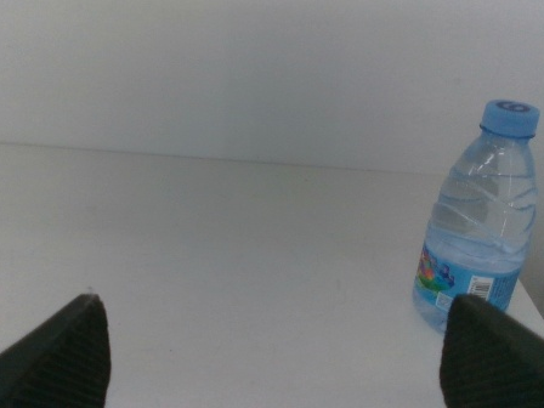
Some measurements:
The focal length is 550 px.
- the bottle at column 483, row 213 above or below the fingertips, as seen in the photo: above
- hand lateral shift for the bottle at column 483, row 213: right 15 cm
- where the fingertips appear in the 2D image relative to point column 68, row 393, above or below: above
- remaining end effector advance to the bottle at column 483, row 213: 23 cm
